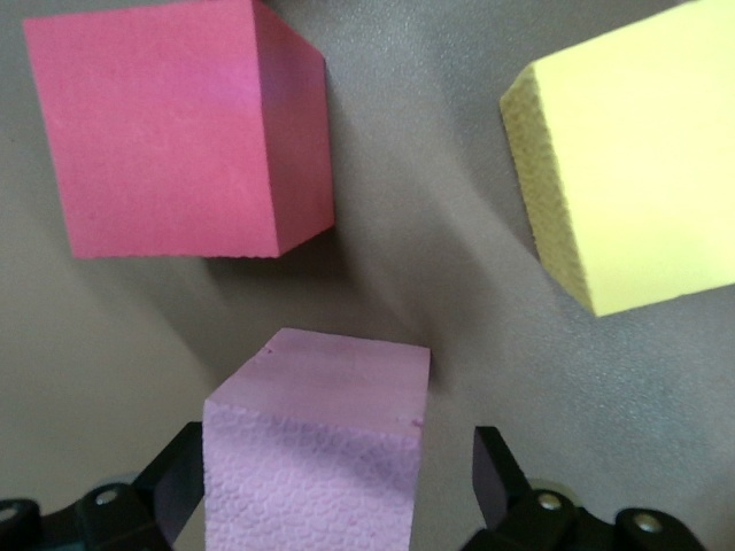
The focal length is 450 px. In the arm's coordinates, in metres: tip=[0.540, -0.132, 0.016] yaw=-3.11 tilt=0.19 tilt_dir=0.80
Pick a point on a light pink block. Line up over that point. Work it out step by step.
Light pink block: at (316, 449)
Where the gripper would land: (343, 448)
Error right in the picture ≈ 0.003 m
Error up in the picture ≈ 0.028 m
Picture right, in the arm's axes = (cos(yaw), sin(yaw)) = (cos(-3.11), sin(-3.11)) = (-1.000, -0.032)
Picture up, in the arm's axes = (-sin(yaw), cos(yaw)) = (0.032, -1.000)
Move = error right × picture right + error up × picture up = 0.003 × (-1.000, -0.032) + 0.028 × (0.032, -1.000) = (-0.002, -0.028) m
Target = tip + move = (0.540, -0.132) + (-0.002, -0.028) = (0.538, -0.160) m
Distance to move = √((-0.002)² + (-0.028)²) = 0.028 m
Lined up already (within 0.02 m)? 0.028 ≥ 0.02, so no
